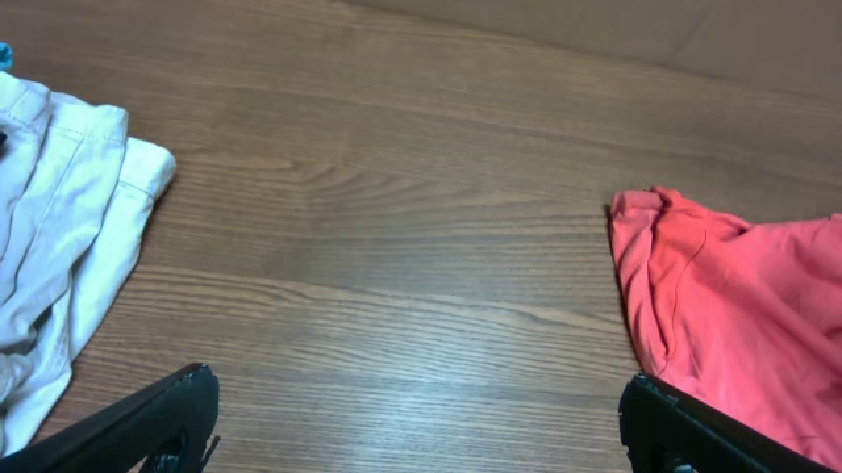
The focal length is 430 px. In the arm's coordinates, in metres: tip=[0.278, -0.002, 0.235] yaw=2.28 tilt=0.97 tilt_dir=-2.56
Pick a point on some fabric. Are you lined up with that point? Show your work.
Fabric: at (86, 176)
Spot straight below the gripper: (355, 444)
Error right in the picture ≈ -0.211 m
Error up in the picture ≈ 0.168 m
Picture right, in the arm's axes = (cos(yaw), sin(yaw)) = (cos(2.28), sin(2.28)) = (-0.651, 0.759)
Picture up, in the arm's axes = (-sin(yaw), cos(yaw)) = (-0.759, -0.651)
Move = error right * picture right + error up * picture up = -0.211 * (-0.651, 0.759) + 0.168 * (-0.759, -0.651) = (0.010, -0.270) m
Target = tip + move = (0.278, -0.002) + (0.010, -0.270) = (0.288, -0.272) m
Length of the move = sqrt(0.010^2 + (-0.270)^2) = 0.270 m
Lined up (within 0.02 m)? 0.270 >= 0.02, so no
